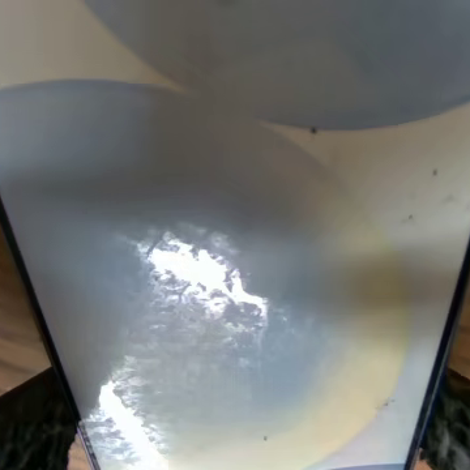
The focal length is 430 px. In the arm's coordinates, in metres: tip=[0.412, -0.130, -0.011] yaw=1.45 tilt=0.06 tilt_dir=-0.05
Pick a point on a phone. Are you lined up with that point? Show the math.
Phone: at (242, 150)
Where the gripper would land: (248, 385)
Error right in the image ≈ -0.001 m
Error up in the image ≈ 0.055 m
Image right, in the arm's axes = (cos(yaw), sin(yaw)) = (cos(1.45), sin(1.45)) = (0.121, 0.993)
Image up, in the arm's axes = (-sin(yaw), cos(yaw)) = (-0.993, 0.121)
Move = error right × image right + error up × image up = -0.001 × (0.121, 0.993) + 0.055 × (-0.993, 0.121) = (-0.055, 0.006) m
Target = tip + move = (0.412, -0.130) + (-0.055, 0.006) = (0.357, -0.124) m
Distance to move = √((-0.055)² + 0.006²) = 0.055 m
Lined up (within 0.02 m)? 0.055 ≥ 0.02, so no
